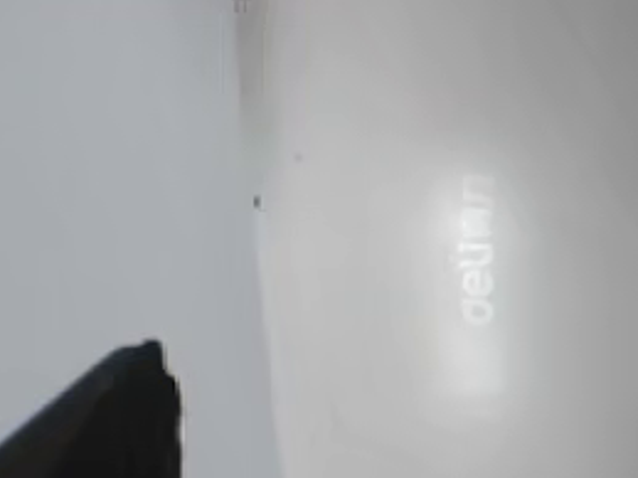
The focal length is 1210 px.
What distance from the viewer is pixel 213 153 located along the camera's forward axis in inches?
8.47

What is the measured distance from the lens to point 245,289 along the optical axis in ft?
0.74

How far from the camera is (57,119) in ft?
0.71

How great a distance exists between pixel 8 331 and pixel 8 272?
0.041 feet

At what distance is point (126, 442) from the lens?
0.355 ft

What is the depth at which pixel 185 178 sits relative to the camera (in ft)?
0.71

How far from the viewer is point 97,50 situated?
0.21 m

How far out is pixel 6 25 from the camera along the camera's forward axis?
0.21 m

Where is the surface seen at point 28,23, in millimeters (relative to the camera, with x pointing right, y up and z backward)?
(-47, 36, -209)

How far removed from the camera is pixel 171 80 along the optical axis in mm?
210

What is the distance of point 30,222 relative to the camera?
22.6 centimetres

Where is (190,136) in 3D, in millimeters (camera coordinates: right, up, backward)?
(-22, 18, -214)

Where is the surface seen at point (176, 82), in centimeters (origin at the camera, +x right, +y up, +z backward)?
(-2.4, 2.7, -21.0)
